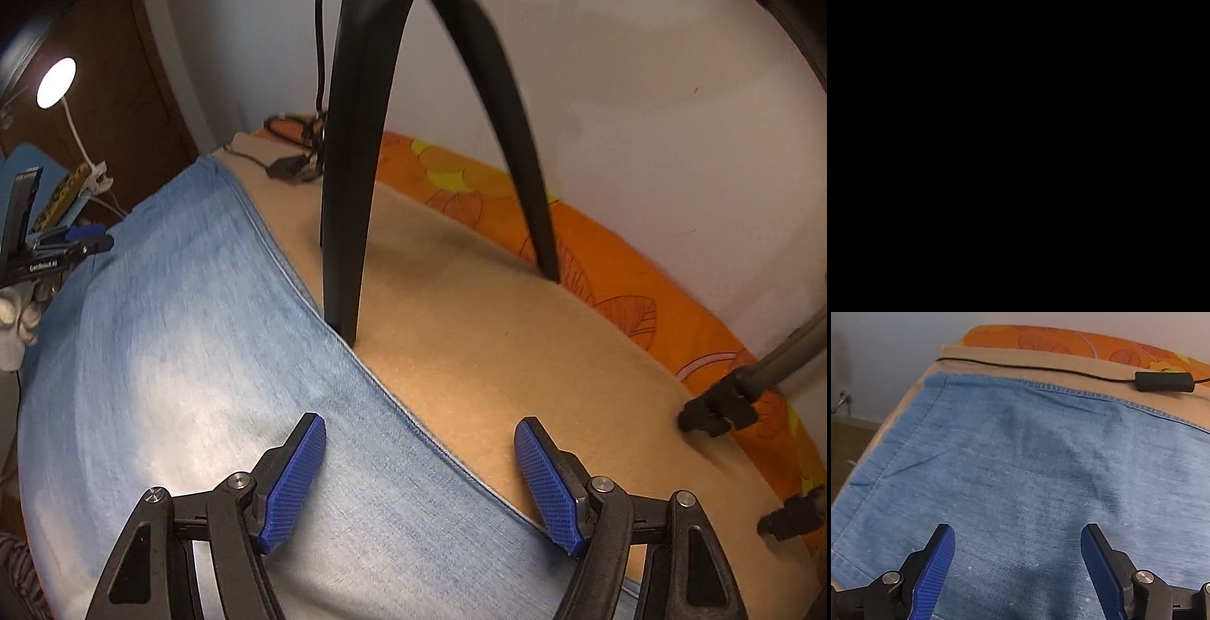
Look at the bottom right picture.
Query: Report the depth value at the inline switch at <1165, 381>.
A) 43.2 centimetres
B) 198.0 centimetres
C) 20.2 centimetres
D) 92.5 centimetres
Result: C
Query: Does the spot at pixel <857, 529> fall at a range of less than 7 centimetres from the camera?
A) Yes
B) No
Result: B
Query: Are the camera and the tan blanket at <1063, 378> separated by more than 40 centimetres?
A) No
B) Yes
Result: A
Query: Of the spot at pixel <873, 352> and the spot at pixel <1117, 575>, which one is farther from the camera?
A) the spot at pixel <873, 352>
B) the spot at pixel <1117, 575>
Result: A
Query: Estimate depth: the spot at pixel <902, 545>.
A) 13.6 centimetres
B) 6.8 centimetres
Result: A
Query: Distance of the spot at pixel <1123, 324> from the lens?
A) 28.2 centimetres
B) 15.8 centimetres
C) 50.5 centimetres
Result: A
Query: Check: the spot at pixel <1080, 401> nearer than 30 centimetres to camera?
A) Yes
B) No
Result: A
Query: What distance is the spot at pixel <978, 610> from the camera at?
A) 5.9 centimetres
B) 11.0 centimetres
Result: B
